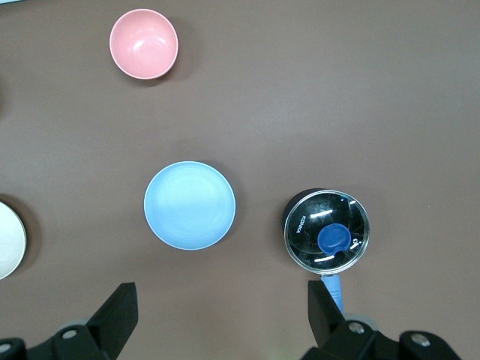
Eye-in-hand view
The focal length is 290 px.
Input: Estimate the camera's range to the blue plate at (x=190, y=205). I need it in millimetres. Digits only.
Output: 655
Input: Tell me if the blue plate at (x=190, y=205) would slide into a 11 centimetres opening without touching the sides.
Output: No
